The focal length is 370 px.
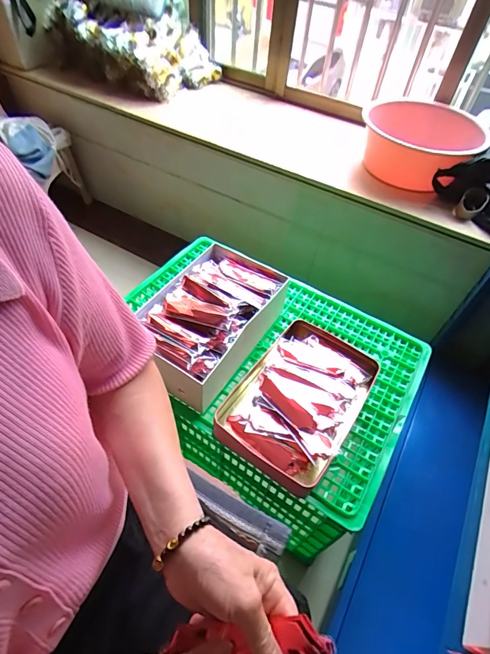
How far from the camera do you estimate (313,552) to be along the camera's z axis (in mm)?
784

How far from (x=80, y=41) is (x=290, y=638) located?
1924 millimetres

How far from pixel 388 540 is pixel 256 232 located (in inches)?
42.53

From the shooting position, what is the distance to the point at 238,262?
0.820 meters

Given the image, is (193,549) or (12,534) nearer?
(12,534)

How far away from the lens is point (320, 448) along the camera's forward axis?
0.608 metres

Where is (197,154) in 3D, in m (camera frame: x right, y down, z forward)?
(-0.171, -0.624, 1.329)

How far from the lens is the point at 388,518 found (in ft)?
2.687

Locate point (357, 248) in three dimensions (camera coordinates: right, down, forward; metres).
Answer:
(0.373, -0.260, 1.216)

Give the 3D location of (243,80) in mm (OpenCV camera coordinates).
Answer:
(-8, -1127, 1680)

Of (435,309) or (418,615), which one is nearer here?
(418,615)

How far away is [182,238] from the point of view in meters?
1.687

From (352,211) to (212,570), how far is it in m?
1.050

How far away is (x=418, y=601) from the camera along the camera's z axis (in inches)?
26.53

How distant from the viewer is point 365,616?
717 millimetres

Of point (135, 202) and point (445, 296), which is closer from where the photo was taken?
point (445, 296)

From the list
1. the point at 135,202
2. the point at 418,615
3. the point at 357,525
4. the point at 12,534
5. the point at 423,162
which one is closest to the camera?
the point at 12,534

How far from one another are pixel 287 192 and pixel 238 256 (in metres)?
0.489

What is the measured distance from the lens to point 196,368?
67.9 centimetres

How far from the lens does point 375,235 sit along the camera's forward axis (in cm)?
113.1

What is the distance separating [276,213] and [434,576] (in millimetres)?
1093

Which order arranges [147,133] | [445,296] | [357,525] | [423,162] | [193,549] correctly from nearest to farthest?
[193,549]
[357,525]
[423,162]
[445,296]
[147,133]

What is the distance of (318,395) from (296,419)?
0.068 meters
